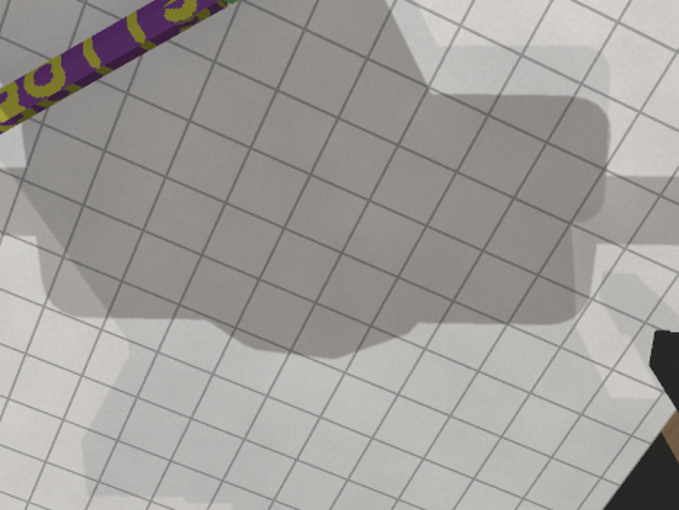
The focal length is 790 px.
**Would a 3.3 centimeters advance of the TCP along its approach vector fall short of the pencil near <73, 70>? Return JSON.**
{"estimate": true}

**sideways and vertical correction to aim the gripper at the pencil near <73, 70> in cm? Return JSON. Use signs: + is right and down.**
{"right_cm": -5.1, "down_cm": -2.8}

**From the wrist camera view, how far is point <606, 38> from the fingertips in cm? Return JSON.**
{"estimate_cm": 9.1}

